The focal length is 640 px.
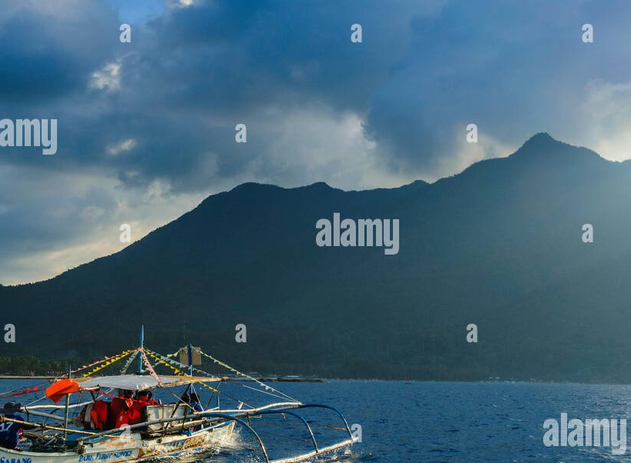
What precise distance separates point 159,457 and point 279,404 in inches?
349

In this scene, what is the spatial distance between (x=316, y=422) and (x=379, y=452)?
25.3 meters

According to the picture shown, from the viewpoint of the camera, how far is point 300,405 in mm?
38367

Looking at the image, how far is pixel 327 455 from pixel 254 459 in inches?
194

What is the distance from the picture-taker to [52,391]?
32254 millimetres

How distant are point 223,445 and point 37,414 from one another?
49.8 feet

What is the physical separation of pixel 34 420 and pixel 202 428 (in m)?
25.7

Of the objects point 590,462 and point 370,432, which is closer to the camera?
point 590,462

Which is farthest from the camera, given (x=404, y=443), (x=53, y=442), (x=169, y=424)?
(x=404, y=443)

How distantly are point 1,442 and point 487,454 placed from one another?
3215 centimetres

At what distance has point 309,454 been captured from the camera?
41.3 m

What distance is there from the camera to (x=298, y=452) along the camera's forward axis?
4496 cm

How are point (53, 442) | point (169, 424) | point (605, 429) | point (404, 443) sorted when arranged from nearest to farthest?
1. point (53, 442)
2. point (169, 424)
3. point (404, 443)
4. point (605, 429)

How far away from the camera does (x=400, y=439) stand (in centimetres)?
5572

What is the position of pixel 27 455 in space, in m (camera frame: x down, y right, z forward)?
(11.20, -14.24, 32.04)

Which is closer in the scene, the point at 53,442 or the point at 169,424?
the point at 53,442

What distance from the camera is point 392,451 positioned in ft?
155

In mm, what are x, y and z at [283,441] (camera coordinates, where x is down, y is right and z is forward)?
(17272, -2547, 51466)

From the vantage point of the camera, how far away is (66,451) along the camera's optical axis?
110ft

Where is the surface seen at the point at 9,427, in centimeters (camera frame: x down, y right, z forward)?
(965, -1491, 3175)

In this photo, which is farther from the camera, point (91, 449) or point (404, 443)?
point (404, 443)

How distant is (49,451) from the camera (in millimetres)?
33499

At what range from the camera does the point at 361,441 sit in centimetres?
5267
